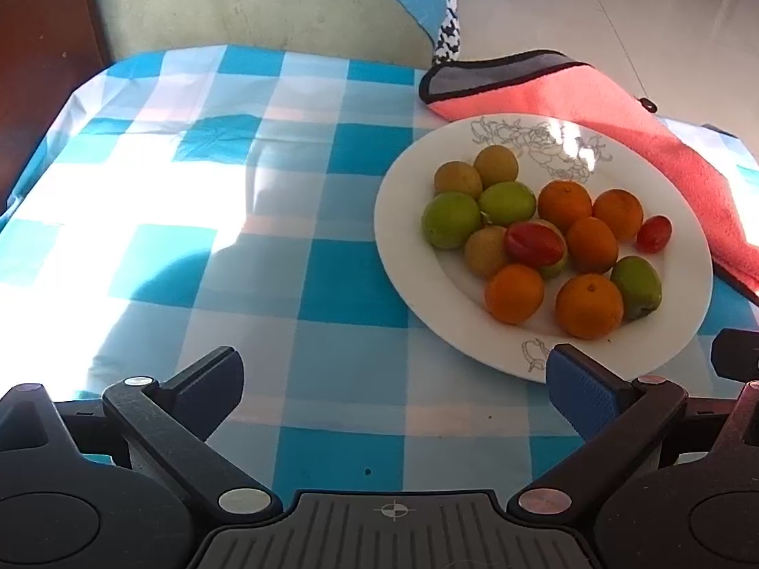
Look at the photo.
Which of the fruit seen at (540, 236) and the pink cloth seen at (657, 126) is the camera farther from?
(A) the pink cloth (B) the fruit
(A) the pink cloth
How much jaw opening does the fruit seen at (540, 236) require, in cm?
3.0 cm
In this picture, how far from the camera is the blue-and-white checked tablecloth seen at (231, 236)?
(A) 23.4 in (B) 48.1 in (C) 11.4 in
(C) 11.4 in
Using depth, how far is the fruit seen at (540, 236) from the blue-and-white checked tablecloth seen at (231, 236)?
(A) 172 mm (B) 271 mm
(A) 172 mm
